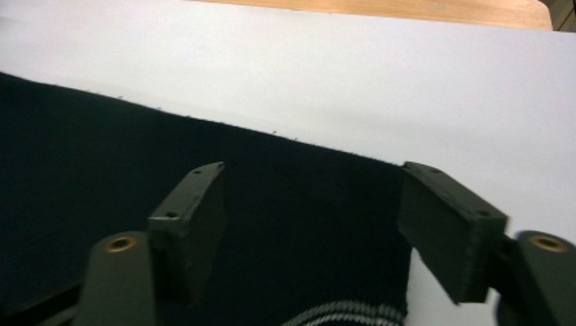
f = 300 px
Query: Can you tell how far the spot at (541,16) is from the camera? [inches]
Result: The spot at (541,16) has a depth from the camera of 11.2 in.
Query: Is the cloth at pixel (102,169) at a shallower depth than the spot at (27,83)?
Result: Yes
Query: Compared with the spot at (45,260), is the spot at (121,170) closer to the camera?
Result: No
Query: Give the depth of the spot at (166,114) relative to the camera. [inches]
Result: The camera depth at the spot at (166,114) is 8.7 in.
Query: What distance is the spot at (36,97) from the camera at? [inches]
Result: Measured from the camera, the spot at (36,97) is 9.8 in away.
